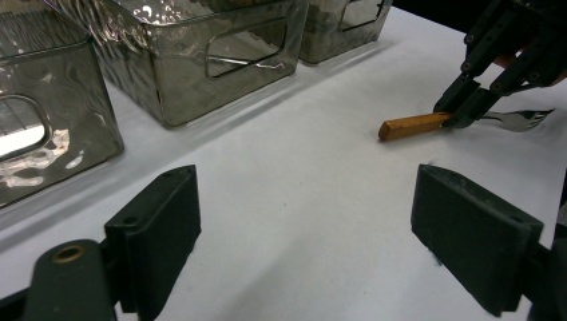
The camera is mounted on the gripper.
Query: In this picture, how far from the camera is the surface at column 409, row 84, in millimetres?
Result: 318 millimetres.
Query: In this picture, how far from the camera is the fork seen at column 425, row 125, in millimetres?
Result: 243 millimetres.
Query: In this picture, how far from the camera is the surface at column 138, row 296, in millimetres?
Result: 66 millimetres.
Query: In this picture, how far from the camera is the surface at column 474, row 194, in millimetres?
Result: 74 millimetres.
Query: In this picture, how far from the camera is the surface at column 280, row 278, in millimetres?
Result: 148 millimetres.
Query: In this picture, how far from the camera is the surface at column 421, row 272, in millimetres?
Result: 161 millimetres.
